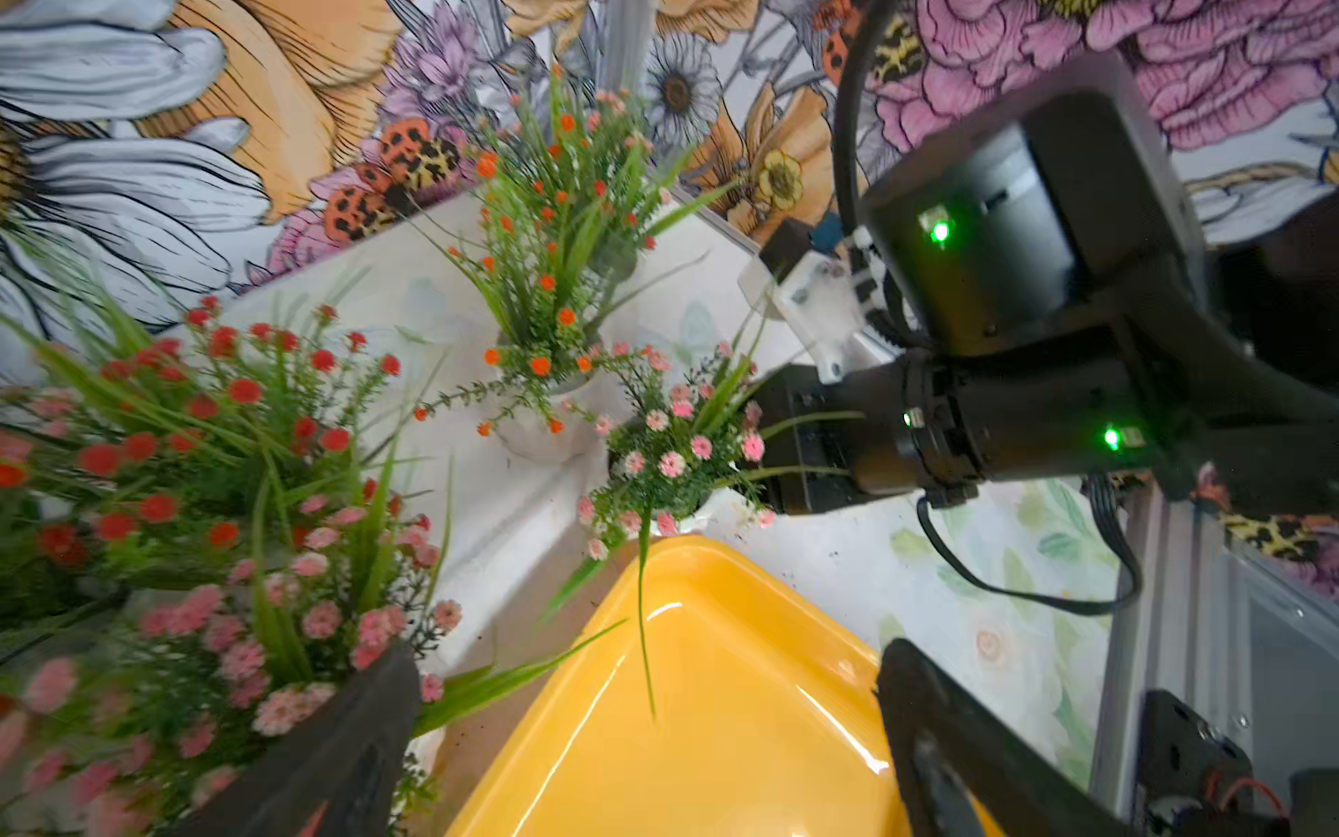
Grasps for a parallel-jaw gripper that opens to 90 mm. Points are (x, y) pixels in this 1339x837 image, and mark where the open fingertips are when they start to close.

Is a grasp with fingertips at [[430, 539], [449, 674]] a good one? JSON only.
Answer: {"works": false, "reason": "finger_hits_object"}

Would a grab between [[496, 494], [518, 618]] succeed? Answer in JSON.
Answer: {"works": false, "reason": "misses"}

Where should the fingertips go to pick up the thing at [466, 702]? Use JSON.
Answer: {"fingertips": [[489, 635], [510, 734]]}

